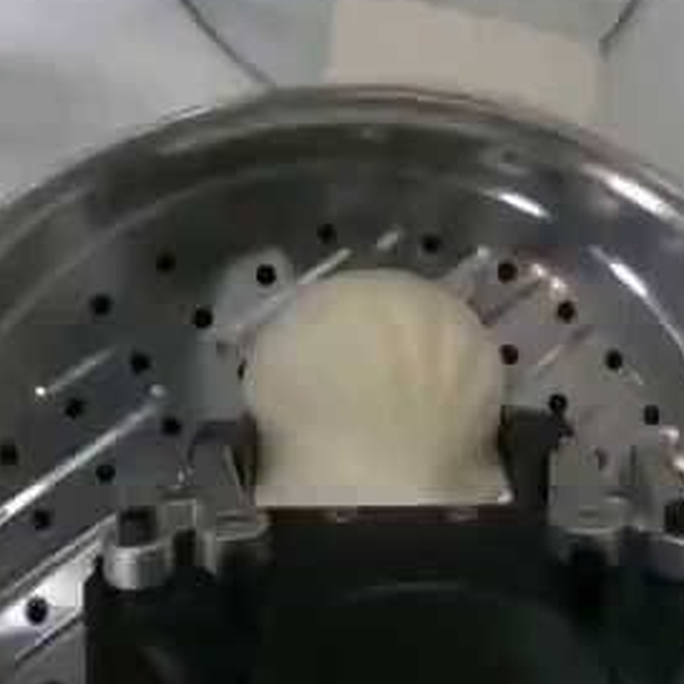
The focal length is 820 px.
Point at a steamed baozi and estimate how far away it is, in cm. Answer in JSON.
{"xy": [368, 391], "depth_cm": 18.4}
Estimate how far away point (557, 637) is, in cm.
10.6
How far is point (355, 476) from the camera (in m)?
0.176
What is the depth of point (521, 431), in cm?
17.8
